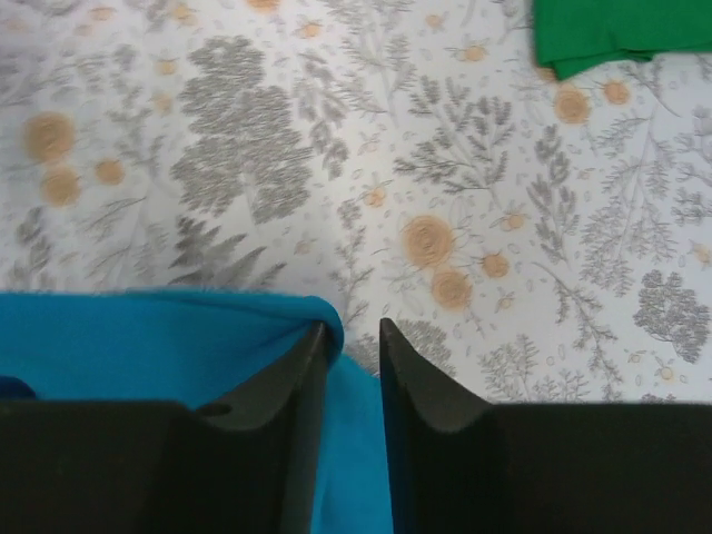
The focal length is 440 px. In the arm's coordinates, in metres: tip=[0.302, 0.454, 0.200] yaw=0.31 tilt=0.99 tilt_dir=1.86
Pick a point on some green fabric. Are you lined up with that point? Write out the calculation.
Green fabric: at (580, 33)
Where the gripper would land, going straight down: (348, 324)
Offset right in the image ≈ 0.178 m
Offset up in the image ≈ 0.221 m
Image right, in the arm's axes = (cos(yaw), sin(yaw)) = (cos(0.31), sin(0.31)) = (0.952, 0.305)
Image up, in the arm's axes = (-sin(yaw), cos(yaw)) = (-0.305, 0.952)
Move = offset right × image right + offset up × image up = 0.178 × (0.952, 0.305) + 0.221 × (-0.305, 0.952) = (0.102, 0.265) m
Goal = tip + move = (0.302, 0.454) + (0.102, 0.265) = (0.404, 0.719) m
Length of the move = √(0.102² + 0.265²) = 0.284 m
Lined up (within 0.02 m)? 0.284 ≥ 0.02, so no
